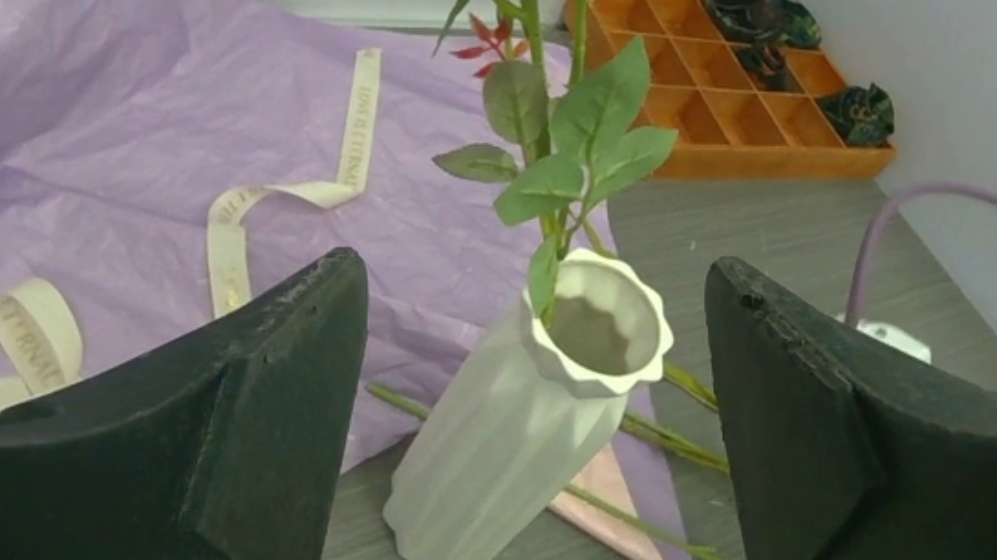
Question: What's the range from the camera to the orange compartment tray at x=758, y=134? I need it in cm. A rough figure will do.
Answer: Approx. 88 centimeters

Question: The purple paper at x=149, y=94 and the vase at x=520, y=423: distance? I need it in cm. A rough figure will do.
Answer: Approx. 44 centimeters

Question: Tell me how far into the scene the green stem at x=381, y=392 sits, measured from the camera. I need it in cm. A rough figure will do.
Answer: Approx. 51 centimeters

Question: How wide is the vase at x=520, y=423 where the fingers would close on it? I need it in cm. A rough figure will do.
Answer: Approx. 7 centimeters

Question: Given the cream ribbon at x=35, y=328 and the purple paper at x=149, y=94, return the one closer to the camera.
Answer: The cream ribbon

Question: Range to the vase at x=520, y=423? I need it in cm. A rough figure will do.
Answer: Approx. 35 centimeters

